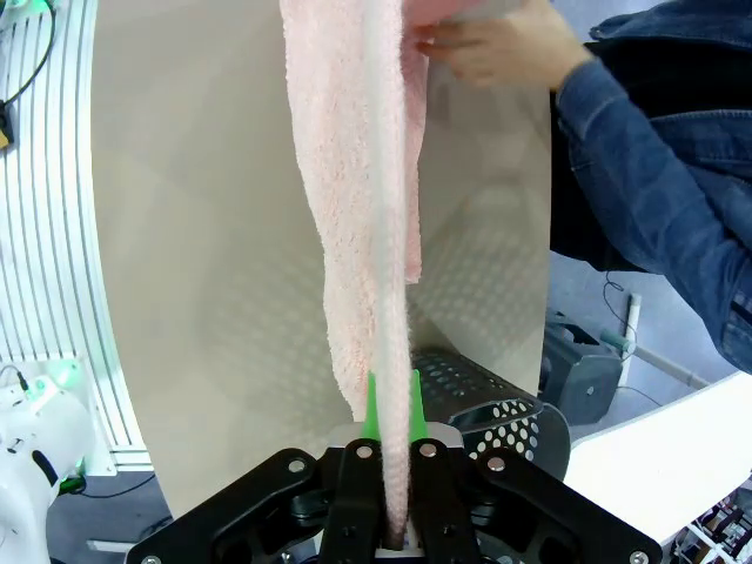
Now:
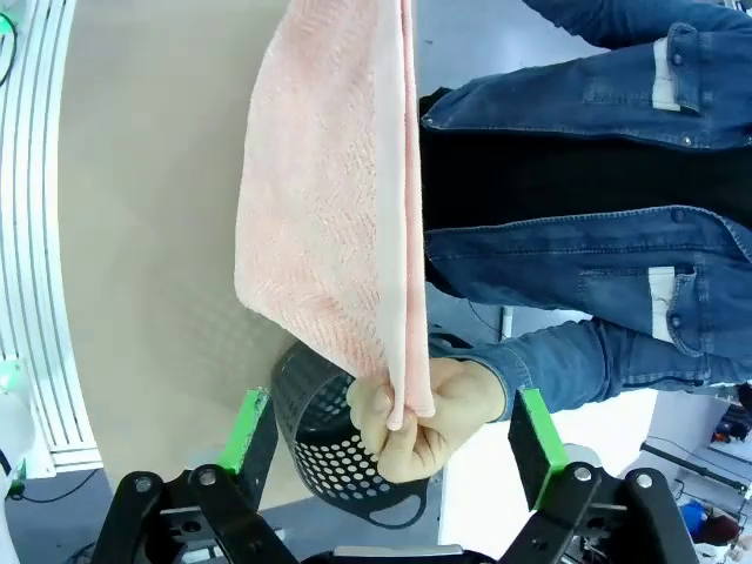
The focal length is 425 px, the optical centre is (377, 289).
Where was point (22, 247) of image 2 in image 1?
[74, 238]
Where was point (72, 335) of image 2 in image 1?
[117, 343]
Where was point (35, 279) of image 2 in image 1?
[90, 272]
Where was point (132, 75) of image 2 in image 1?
[172, 37]
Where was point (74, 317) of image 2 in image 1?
[118, 324]
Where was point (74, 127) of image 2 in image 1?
[107, 104]
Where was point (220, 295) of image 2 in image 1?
[292, 301]
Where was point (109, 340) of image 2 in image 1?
[160, 350]
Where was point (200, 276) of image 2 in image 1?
[267, 278]
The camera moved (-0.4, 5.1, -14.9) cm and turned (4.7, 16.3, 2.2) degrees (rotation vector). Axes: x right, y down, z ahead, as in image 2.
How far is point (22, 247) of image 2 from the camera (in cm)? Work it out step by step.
Match in image 1: (74, 238)
Lens distortion: too large to triangulate
Depth by eye ≈ 54.0 cm
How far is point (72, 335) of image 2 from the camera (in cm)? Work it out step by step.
Match in image 1: (117, 343)
Lens distortion: too large to triangulate
Depth by eye ≈ 49.7 cm
